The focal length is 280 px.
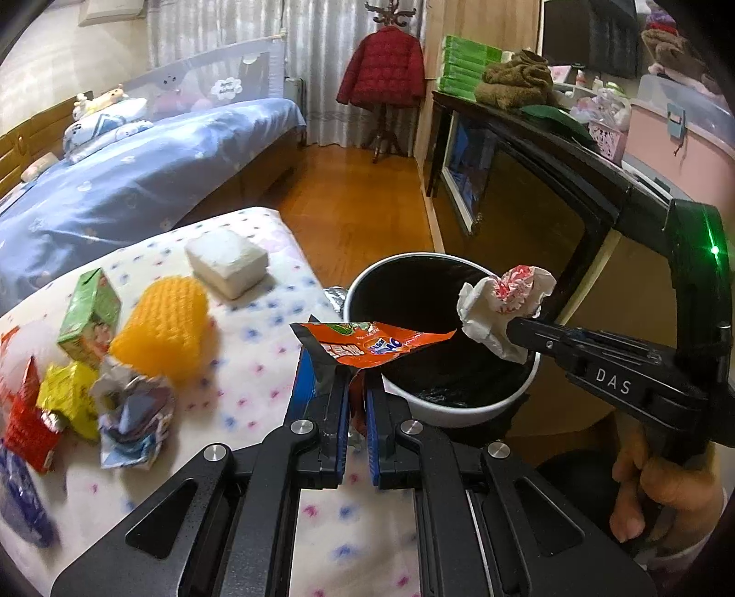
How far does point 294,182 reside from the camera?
5.251 ft

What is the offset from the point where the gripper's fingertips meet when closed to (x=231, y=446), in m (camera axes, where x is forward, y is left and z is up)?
(0.015, 0.075, -0.053)

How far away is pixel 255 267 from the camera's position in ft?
0.76

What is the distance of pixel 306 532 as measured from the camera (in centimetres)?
11.3

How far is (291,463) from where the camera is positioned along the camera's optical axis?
63mm

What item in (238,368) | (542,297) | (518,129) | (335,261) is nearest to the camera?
(542,297)

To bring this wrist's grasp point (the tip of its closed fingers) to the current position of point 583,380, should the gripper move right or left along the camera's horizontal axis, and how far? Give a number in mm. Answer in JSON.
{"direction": "right", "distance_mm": 101}

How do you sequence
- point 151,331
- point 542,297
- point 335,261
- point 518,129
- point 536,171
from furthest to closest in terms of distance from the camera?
point 335,261, point 518,129, point 536,171, point 542,297, point 151,331

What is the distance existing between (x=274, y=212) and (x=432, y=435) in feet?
1.19

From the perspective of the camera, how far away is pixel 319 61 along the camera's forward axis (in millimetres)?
1699

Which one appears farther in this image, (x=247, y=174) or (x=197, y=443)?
(x=247, y=174)

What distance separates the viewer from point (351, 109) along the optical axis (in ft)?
6.57

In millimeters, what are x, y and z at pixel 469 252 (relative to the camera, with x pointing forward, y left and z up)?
(639, -278, 118)

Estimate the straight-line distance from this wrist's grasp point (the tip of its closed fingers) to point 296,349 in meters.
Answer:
0.08

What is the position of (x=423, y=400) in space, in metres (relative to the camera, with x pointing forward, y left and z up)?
(0.205, -0.053, -0.076)

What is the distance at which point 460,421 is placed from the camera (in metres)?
0.19

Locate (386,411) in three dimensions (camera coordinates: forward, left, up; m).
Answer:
(0.086, -0.010, -0.035)

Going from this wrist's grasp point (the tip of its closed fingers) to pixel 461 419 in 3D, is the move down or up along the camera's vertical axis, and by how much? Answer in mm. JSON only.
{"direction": "down", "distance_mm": 55}

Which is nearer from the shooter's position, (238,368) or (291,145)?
(238,368)

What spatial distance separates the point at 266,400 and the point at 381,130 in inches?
91.88

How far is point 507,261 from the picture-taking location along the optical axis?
0.45 m

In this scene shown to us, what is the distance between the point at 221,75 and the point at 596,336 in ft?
7.22

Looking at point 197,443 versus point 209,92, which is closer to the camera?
point 197,443

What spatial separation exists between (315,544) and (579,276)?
0.37 m

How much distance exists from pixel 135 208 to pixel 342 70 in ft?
7.04

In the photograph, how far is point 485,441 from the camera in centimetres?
21.1

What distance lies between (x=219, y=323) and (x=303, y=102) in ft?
7.92
